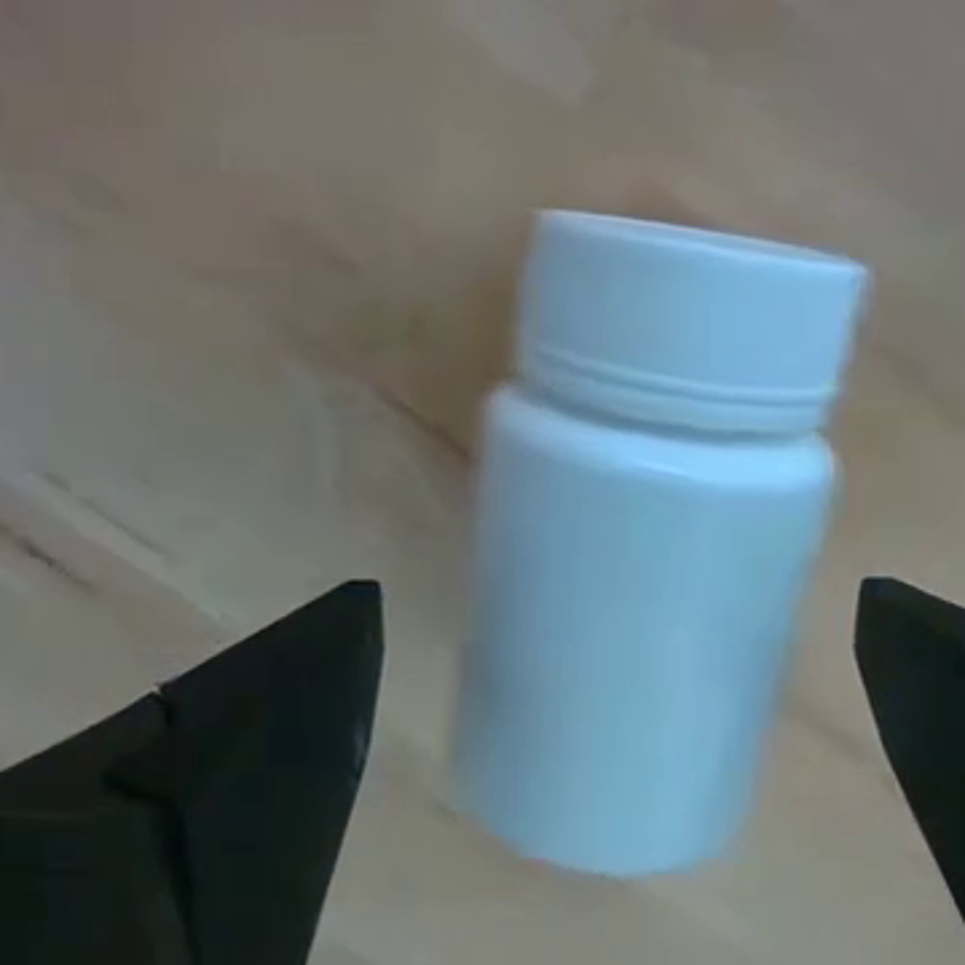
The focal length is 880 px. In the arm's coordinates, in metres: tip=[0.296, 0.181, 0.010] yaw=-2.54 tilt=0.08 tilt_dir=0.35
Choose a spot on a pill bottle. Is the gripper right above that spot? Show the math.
Pill bottle: pixel (650, 577)
Spot straight below the gripper: (641, 625)
Offset right in the picture ≈ 0.000 m
Offset up in the picture ≈ 0.014 m
Picture right, in the arm's axes = (cos(yaw), sin(yaw)) = (cos(-2.54), sin(-2.54)) = (-0.824, -0.566)
Picture up, in the arm's axes = (-sin(yaw), cos(yaw)) = (0.566, -0.824)
Move = offset right × picture right + offset up × picture up = 0.000 × (-0.824, -0.566) + 0.014 × (0.566, -0.824) = (0.008, -0.012) m
New position = tip + move = (0.296, 0.181) + (0.008, -0.012) = (0.304, 0.169) m
Length of the move = √(0.008² + (-0.012)²) = 0.014 m
Lined up (within 0.02 m)? 0.014 < 0.02, so yes
